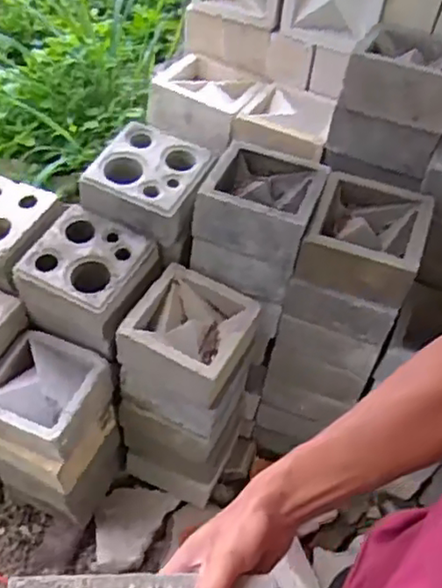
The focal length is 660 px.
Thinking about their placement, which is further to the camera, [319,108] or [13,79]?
[13,79]

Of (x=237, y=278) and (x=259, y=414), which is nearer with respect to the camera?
(x=237, y=278)

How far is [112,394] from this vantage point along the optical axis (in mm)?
1325

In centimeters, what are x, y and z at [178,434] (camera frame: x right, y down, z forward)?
(-8.5, 27.9, 129.5)

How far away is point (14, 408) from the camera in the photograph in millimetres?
1187

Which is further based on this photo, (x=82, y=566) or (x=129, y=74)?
(x=129, y=74)

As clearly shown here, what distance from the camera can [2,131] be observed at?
6.907ft

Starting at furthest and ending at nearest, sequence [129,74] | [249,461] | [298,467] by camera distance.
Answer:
[129,74]
[249,461]
[298,467]

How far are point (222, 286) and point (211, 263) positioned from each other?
0.184 feet

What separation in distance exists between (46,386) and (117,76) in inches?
62.67

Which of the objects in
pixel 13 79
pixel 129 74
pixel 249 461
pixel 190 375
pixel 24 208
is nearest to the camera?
pixel 190 375

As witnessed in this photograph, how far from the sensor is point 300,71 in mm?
1618

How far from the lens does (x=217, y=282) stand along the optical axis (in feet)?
4.291

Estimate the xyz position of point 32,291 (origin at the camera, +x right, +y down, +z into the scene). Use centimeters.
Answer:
(-35.5, -0.5, 123.0)

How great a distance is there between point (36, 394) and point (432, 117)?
0.924 meters

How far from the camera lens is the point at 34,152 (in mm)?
2152

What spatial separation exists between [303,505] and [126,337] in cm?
70.2

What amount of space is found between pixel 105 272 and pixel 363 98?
1.949 ft

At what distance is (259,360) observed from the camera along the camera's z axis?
145.9cm

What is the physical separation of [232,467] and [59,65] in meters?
1.492

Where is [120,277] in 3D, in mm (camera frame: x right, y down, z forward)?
(-188, -31, 1229)

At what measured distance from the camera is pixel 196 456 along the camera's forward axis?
1337 millimetres

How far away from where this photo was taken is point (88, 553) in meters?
1.447
